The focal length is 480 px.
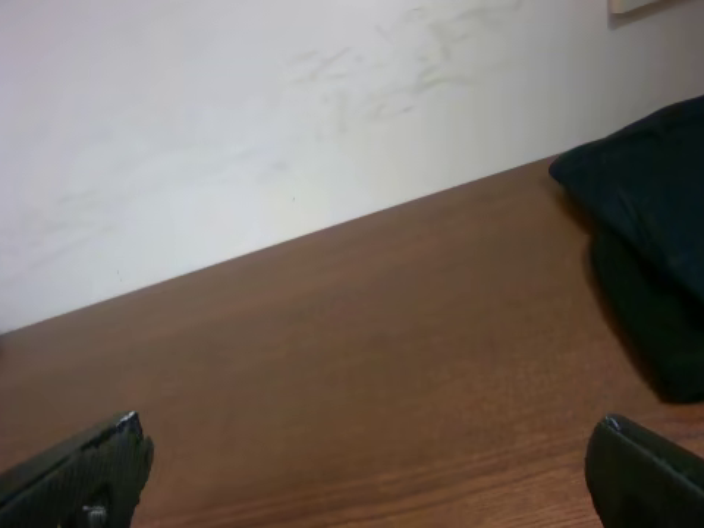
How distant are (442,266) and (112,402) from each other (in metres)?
0.34

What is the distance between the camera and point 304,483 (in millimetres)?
305

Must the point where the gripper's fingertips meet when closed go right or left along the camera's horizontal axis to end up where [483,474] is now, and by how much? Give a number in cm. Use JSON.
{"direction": "right", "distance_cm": 7.2}

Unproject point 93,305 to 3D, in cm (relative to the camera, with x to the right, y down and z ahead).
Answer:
(-36.2, 5.9, 67.6)

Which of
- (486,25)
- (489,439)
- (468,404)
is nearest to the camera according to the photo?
(489,439)

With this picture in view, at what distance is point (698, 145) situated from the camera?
434mm

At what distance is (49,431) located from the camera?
449mm

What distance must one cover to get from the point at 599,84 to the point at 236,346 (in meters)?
0.52

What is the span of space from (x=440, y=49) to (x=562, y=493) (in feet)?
1.55

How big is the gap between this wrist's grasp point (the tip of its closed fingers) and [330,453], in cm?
24.3

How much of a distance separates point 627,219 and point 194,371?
409mm

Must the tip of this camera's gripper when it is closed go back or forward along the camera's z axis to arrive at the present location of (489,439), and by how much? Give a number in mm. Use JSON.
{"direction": "forward", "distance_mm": 192}

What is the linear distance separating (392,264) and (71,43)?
0.43m

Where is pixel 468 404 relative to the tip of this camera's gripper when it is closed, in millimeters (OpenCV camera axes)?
(75, 59, 220)

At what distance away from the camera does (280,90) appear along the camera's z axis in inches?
21.86

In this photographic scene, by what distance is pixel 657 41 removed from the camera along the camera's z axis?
21.52 inches

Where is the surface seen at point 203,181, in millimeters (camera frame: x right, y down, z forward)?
(-186, -104, 603)

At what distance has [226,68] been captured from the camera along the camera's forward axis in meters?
0.54

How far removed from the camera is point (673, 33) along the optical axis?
1.779ft

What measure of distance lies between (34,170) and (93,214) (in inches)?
3.18

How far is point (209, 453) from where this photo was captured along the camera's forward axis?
14.01 inches

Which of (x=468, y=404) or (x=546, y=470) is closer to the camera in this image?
(x=546, y=470)

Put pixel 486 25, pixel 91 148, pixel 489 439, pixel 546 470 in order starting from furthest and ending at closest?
pixel 91 148, pixel 486 25, pixel 489 439, pixel 546 470

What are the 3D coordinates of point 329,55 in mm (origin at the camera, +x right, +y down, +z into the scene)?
(-25, -237, 539)

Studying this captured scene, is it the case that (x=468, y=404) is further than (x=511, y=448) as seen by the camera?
Yes

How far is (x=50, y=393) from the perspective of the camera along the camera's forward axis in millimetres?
510

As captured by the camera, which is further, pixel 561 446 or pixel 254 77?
pixel 254 77
